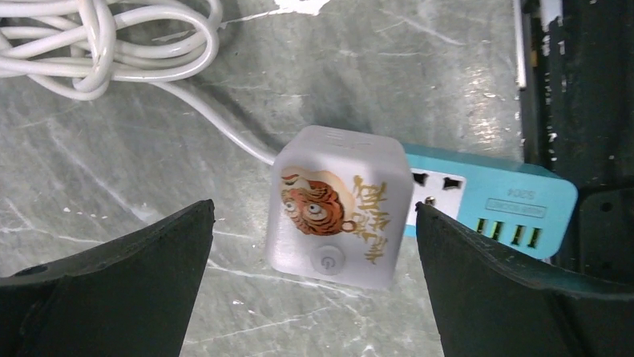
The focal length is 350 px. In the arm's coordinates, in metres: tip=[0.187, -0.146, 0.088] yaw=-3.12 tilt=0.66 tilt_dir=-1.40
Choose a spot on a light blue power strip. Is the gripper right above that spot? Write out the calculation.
Light blue power strip: at (519, 200)
Where the gripper would land: (314, 207)
Gap right in the picture ≈ 0.108 m
Gap up in the picture ≈ -0.010 m, after correcting for the viewing angle (in raw pixels, the point is above the landing spot)
Picture right, in the arm's axes = (cos(yaw), sin(yaw)) = (cos(-3.12), sin(-3.12)) = (-1.000, -0.022)
Picture up, in the arm's axes = (-sin(yaw), cos(yaw)) = (0.022, -1.000)
Move = gap right * picture right + gap up * picture up = 0.108 * (-1.000, -0.022) + (-0.010) * (0.022, -1.000) = (-0.108, 0.008) m
Target = tip + move = (0.187, -0.146) + (-0.108, 0.008) = (0.079, -0.138) m
Length of the move = sqrt((-0.108)^2 + 0.008^2) = 0.108 m
Lined up (within 0.02 m)? 0.108 >= 0.02, so no
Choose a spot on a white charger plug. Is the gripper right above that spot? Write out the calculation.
White charger plug: at (342, 188)
Where the gripper would land: (314, 207)
Gap right in the picture ≈ 0.013 m
Gap up in the picture ≈ 0.013 m
Picture right, in the arm's axes = (cos(yaw), sin(yaw)) = (cos(-3.12), sin(-3.12)) = (-1.000, -0.022)
Picture up, in the arm's axes = (-sin(yaw), cos(yaw)) = (0.022, -1.000)
Move = gap right * picture right + gap up * picture up = 0.013 * (-1.000, -0.022) + 0.013 * (0.022, -1.000) = (-0.013, -0.013) m
Target = tip + move = (0.187, -0.146) + (-0.013, -0.013) = (0.174, -0.159) m
Length of the move = sqrt((-0.013)^2 + (-0.013)^2) = 0.018 m
Lined up (within 0.02 m)? 0.018 < 0.02, so yes
